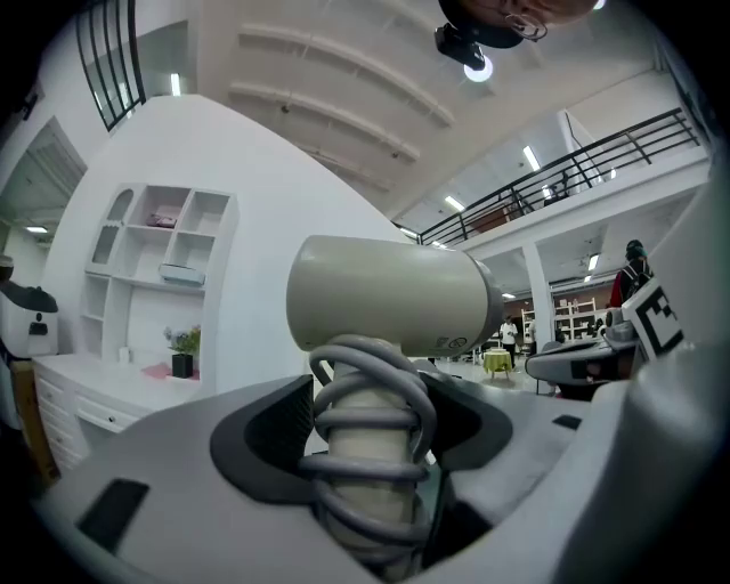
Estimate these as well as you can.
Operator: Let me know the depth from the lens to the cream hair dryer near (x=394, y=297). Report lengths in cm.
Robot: approx. 9.7 cm
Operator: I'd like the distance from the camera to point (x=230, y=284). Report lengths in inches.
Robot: approx. 38.4 in
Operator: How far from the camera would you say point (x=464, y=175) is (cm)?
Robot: approx. 393.7 cm
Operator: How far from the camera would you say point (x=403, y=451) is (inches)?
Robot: approx. 2.8 in
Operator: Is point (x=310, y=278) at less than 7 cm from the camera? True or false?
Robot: false
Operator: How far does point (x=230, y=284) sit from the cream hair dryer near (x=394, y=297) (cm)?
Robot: approx. 125.3 cm
